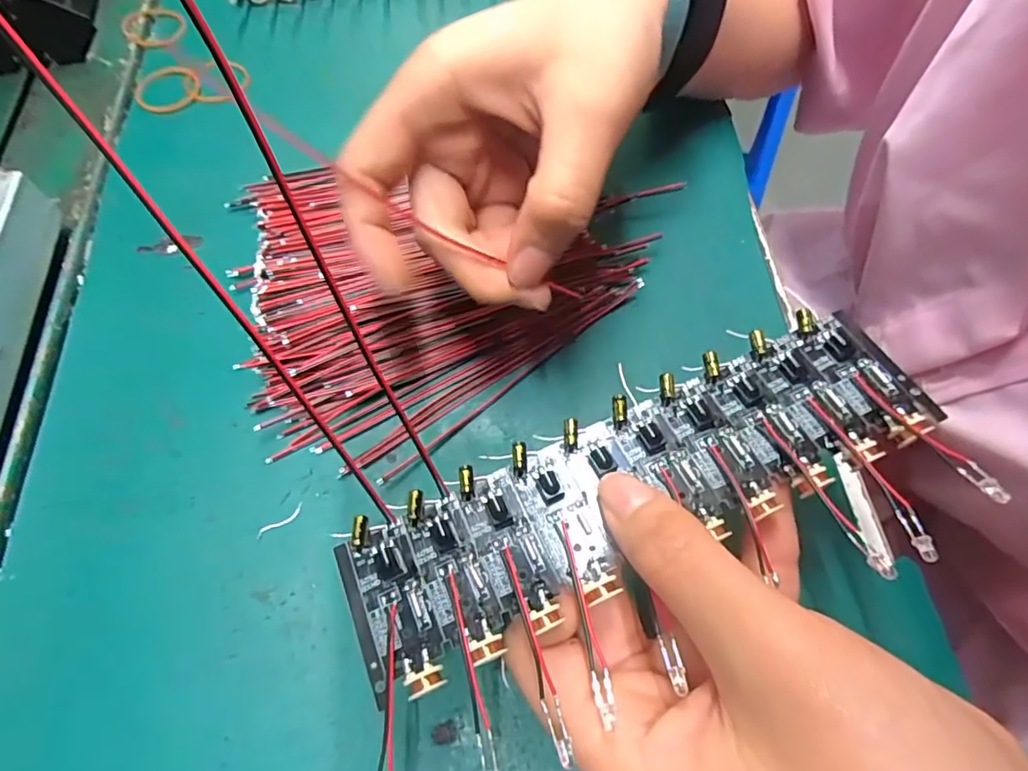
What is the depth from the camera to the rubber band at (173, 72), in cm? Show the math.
Edges: (135, 91), (201, 91)
True size across the line of sight ≈ 3.4 cm
Apparent size = 201 - 135 = 66 px
Focal length ≈ 540 px
Distance = focal length * true size / apparent size = 540 * 3.4 / 66 = 27.8 cm
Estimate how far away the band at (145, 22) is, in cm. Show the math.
Edges: (120, 25), (187, 29)
True size across the line of sight ≈ 3.7 cm
Apparent size = sqrt((187 - 120)^2 + (29 - 25)^2) = 67 px
Distance = focal length * true size / apparent size = 540 * 3.7 / 67 = 29.8 cm
